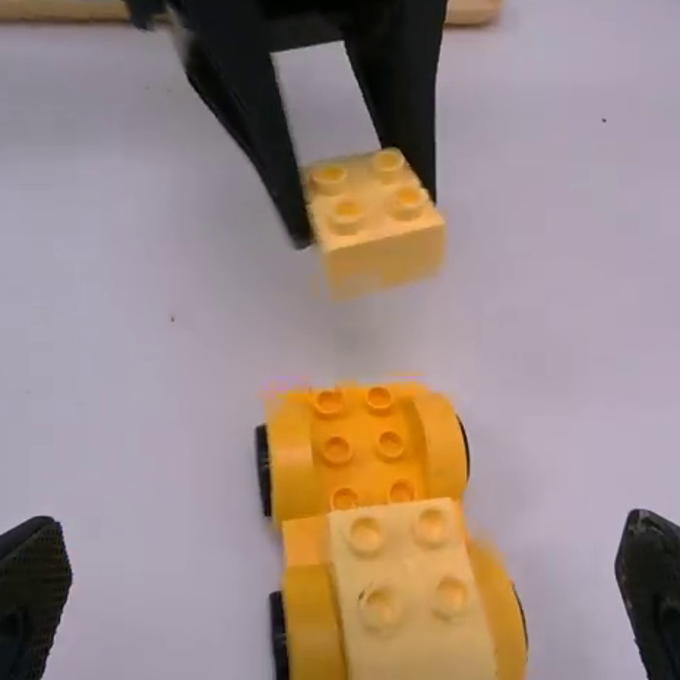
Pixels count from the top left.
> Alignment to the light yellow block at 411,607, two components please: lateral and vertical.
You'd go 1.6 cm right and 3.7 cm down.
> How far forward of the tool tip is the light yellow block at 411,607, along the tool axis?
About 1.7 cm.
